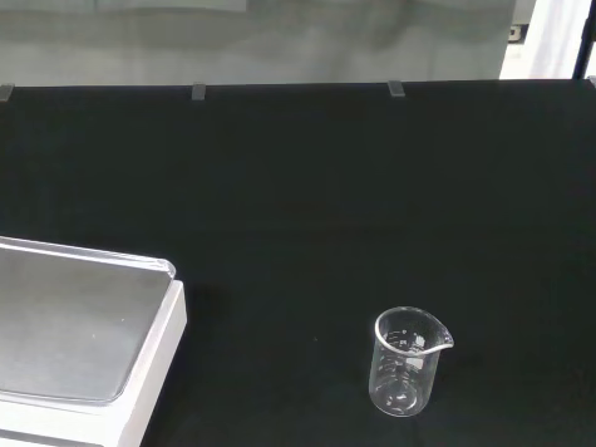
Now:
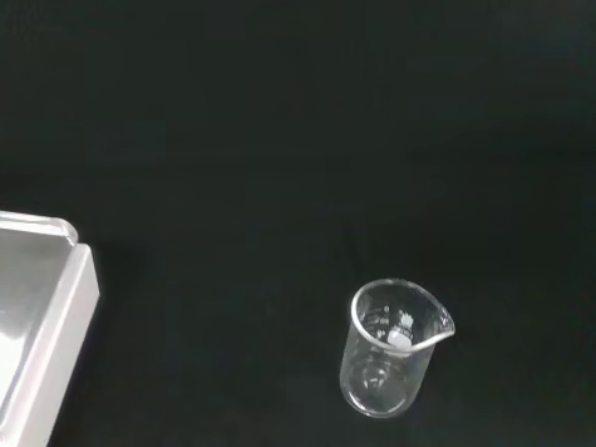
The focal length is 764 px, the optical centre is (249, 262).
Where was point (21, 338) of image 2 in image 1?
[136, 337]
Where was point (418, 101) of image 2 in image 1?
[442, 186]
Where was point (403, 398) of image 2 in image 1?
[418, 401]
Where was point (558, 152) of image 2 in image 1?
[558, 228]
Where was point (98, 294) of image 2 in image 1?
[186, 321]
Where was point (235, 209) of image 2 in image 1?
[291, 263]
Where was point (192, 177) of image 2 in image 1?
[259, 240]
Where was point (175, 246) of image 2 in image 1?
[244, 289]
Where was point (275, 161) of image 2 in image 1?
[324, 229]
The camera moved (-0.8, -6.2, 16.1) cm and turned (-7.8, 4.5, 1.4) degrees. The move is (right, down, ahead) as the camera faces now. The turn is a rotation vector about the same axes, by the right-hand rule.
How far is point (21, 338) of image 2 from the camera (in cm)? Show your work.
In image 1: (136, 337)
Lens distortion: small
With the camera's turn undone = (136, 337) rotated by (7.8, -4.5, -1.4) degrees = (75, 237)
Shift in y = 237 - 338 = -101 px
Pixels from centre = 237 - 262 = -25 px
Depth = (focal length * move down - pixels from centre * move ahead) / shift = (764 * (-6.2) - (-25) * 16.1) / (-101) = (-4736.8 - (-402.5)) / (-101) = -4334.3 / (-101) = 42.9 cm
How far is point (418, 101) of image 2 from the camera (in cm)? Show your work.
In image 1: (442, 186)
Lens distortion: small
With the camera's turn undone = (442, 186) rotated by (7.8, -4.5, -1.4) degrees = (380, 77)
Shift in x = 380 - 418 = -38 px
Pixels from centre = 380 - 249 = 131 px
Depth = (focal length * move right - pixels from centre * move ahead) / shift = (764 * (-0.8) - 131 * 16.1) / (-38) = (-611.2 - 2109.1) / (-38) = -2720.3 / (-38) = 71.6 cm
